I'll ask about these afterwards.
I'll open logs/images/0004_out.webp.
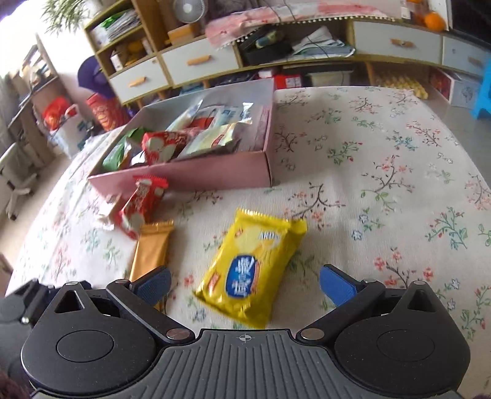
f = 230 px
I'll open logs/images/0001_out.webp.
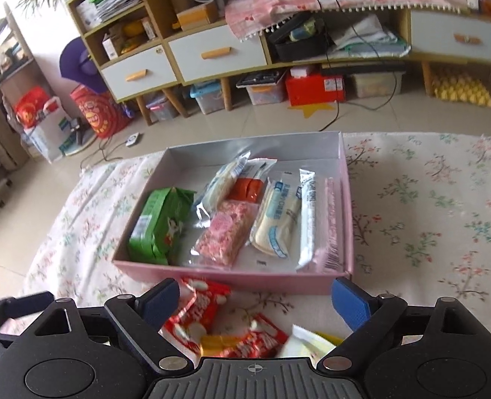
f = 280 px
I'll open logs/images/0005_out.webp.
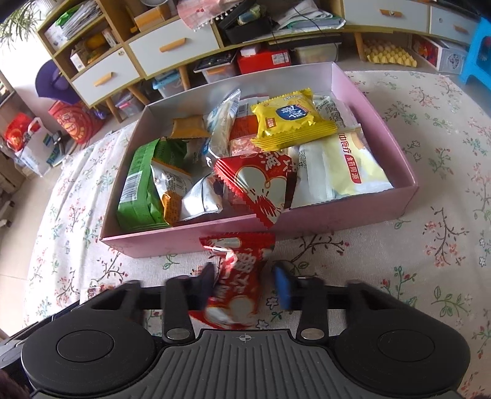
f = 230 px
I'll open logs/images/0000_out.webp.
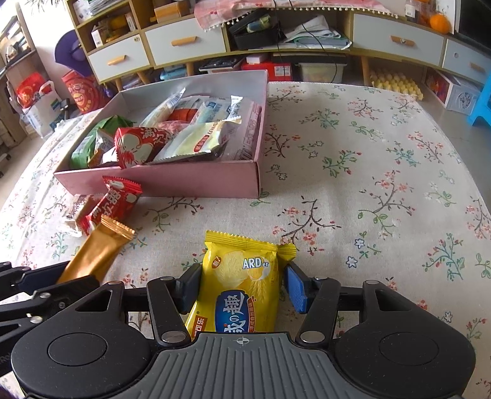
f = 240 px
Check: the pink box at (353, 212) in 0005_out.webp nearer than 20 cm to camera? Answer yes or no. Yes
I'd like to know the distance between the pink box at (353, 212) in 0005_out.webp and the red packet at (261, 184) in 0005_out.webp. 6.5 cm
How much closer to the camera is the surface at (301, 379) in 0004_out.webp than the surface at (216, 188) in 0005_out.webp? 12.0 cm
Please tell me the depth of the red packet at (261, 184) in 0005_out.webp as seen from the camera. 13.2 cm
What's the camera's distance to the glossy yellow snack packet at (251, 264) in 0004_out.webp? 15.7 cm
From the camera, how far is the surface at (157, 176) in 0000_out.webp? 20.1 cm
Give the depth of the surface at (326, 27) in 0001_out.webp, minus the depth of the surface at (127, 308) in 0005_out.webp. 79.3 cm
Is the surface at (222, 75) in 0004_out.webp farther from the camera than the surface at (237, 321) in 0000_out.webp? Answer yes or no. Yes
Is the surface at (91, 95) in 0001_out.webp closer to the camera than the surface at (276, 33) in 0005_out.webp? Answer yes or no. No
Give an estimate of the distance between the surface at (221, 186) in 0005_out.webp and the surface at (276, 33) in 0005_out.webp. 88.5 cm
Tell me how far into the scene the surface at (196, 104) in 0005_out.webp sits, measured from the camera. 26.3 cm
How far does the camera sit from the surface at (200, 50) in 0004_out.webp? 84.7 cm
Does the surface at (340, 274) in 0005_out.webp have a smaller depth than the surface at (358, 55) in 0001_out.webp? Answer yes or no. Yes
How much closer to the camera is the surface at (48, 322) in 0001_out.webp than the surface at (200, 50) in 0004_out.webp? 78.1 cm
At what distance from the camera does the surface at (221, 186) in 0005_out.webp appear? 16.4 cm
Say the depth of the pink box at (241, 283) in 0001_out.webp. 24.4 cm
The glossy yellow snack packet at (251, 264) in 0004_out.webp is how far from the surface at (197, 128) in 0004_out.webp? 20.7 cm
